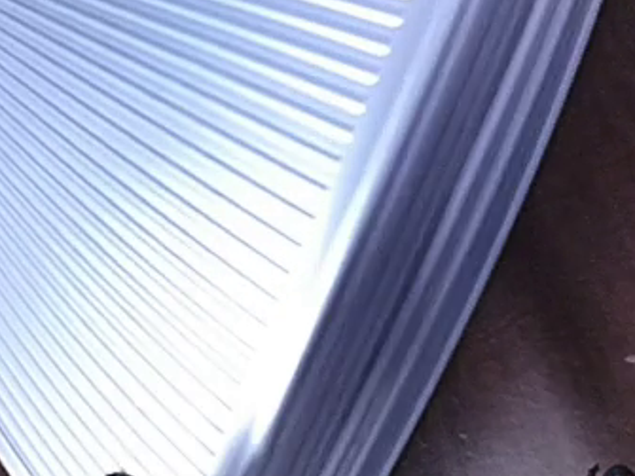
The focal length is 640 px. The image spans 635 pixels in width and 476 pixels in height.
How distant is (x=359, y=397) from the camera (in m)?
0.112

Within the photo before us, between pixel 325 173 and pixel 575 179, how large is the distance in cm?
7.0

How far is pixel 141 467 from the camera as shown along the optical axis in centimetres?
11.8

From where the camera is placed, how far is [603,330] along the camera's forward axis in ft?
0.433

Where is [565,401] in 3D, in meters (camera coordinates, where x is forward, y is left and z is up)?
(0.135, -0.055, -0.038)

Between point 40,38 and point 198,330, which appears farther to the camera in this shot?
point 40,38

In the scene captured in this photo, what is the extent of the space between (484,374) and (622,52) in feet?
0.270

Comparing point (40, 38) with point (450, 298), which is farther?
point (40, 38)

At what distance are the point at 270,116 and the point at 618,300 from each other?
0.085m

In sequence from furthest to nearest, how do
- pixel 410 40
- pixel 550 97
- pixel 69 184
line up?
pixel 69 184 > pixel 550 97 > pixel 410 40

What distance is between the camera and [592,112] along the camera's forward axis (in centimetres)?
13.6

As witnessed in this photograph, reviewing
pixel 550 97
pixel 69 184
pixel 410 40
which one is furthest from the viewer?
pixel 69 184

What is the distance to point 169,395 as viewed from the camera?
0.376 ft

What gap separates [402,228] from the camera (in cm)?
9.9

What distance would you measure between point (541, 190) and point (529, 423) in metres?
0.054

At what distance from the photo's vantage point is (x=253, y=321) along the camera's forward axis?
0.343 feet

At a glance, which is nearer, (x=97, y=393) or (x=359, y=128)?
(x=359, y=128)

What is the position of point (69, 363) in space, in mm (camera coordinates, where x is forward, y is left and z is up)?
(134, 55, -28)

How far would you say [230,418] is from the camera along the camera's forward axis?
106 millimetres

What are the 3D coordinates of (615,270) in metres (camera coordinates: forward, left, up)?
(0.132, -0.065, -0.008)

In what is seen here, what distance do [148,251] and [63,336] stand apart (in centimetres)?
3.5

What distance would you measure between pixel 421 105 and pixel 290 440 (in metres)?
0.058

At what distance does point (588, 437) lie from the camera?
13.2 centimetres
